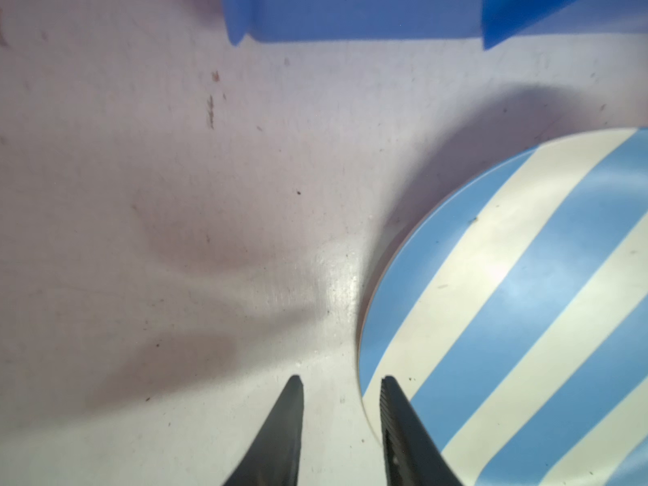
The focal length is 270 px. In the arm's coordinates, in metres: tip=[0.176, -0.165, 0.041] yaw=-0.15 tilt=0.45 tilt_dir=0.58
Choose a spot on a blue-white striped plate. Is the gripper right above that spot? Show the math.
Blue-white striped plate: pixel (551, 350)
Going straight down, the gripper lands at: (313, 344)
Error right in the picture ≈ 0.113 m
Error up in the picture ≈ -0.008 m
Picture right, in the arm's axes = (cos(yaw), sin(yaw)) = (cos(-0.15), sin(-0.15)) = (0.989, -0.149)
Picture up, in the arm's axes = (-sin(yaw), cos(yaw)) = (0.149, 0.989)
Move = error right · picture right + error up · picture up = 0.113 · (0.989, -0.149) + (-0.008) · (0.149, 0.989) = (0.111, -0.025) m
Target = tip + move = (0.176, -0.165) + (0.111, -0.025) = (0.287, -0.190) m
Length of the move = √(0.111² + (-0.025)²) = 0.114 m
Lined up (within 0.02 m)? 0.114 ≥ 0.02, so no
